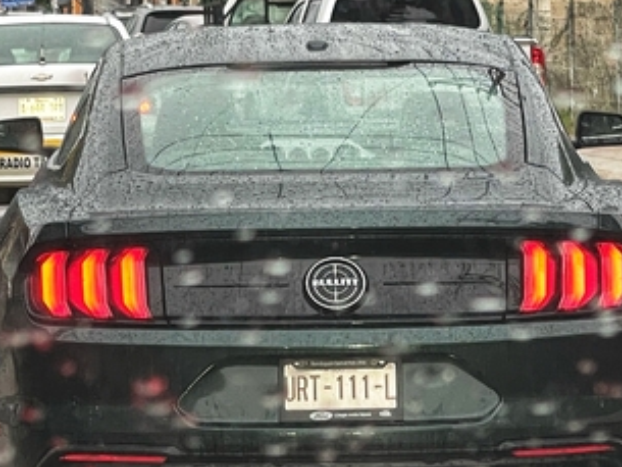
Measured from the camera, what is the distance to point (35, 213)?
5.90 metres

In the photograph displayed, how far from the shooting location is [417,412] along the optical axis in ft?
17.9

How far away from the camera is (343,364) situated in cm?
543

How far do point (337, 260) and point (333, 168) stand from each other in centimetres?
54

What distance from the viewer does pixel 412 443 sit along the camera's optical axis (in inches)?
214

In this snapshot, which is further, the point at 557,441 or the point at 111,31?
the point at 111,31

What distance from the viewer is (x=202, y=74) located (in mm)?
6478

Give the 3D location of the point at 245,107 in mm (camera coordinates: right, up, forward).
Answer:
(-193, 374, 6295)

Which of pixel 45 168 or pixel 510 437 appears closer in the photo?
pixel 510 437

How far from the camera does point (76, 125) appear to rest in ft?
22.5

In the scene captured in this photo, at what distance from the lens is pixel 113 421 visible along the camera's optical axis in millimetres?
5439

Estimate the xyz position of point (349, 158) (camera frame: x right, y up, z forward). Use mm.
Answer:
(110, 214, 6032)

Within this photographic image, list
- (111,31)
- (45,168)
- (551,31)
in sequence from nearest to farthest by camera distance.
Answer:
(45,168) → (111,31) → (551,31)

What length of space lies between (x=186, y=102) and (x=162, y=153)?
0.31 meters

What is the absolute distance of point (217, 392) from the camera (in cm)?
544

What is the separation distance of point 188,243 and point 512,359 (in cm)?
88

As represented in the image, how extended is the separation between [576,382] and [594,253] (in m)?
0.35

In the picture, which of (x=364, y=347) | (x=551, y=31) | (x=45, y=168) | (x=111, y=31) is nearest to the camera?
(x=364, y=347)

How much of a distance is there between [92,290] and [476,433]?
3.46 ft

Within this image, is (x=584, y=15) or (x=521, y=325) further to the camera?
(x=584, y=15)

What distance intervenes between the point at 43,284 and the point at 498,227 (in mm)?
1200

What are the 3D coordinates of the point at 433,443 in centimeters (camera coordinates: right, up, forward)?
(31, -53, 543)

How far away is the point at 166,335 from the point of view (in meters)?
5.45
